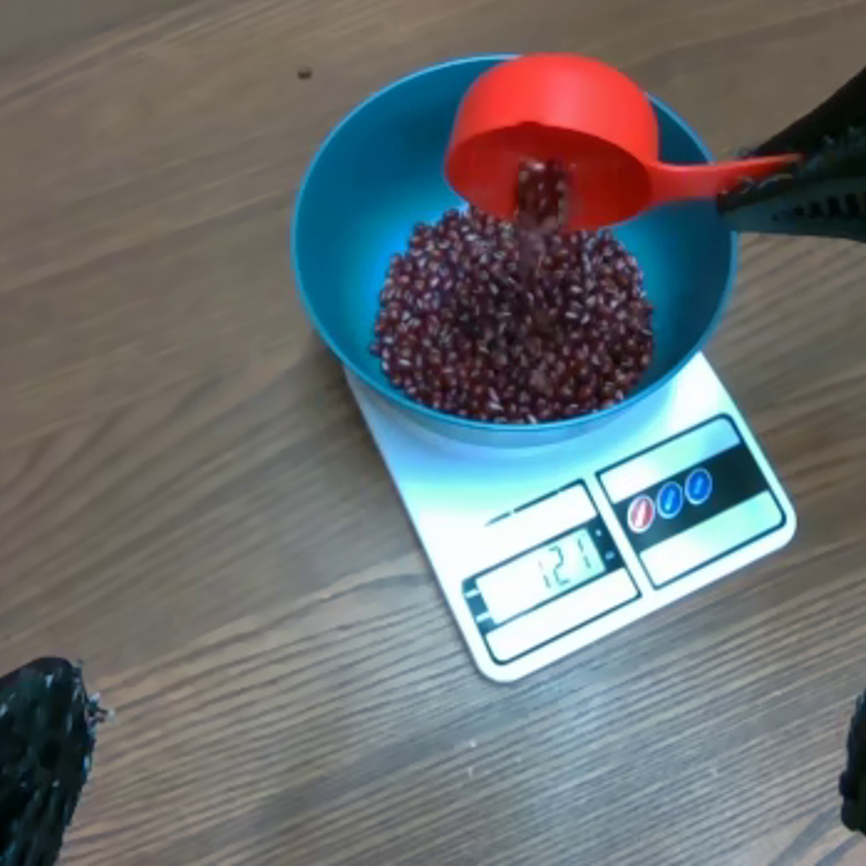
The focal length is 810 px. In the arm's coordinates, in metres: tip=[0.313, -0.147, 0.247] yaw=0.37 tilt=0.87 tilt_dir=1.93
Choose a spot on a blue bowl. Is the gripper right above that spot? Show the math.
Blue bowl: at (336, 246)
Where the gripper would land: (475, 757)
Gap right in the image ≈ -0.058 m
Gap up in the image ≈ 0.190 m
Image right, in the arm's axes = (cos(yaw), sin(yaw)) = (cos(0.37), sin(0.37)) = (0.932, 0.362)
Image up, in the arm's axes = (-sin(yaw), cos(yaw)) = (-0.362, 0.932)
Move = gap right * image right + gap up * image up = -0.058 * (0.932, 0.362) + 0.190 * (-0.362, 0.932) = (-0.123, 0.156) m
New position = tip + move = (0.313, -0.147) + (-0.123, 0.156) = (0.190, 0.009) m
Length of the move = sqrt((-0.123)^2 + 0.156^2) = 0.199 m
Lined up (within 0.02 m)? 0.199 >= 0.02, so no
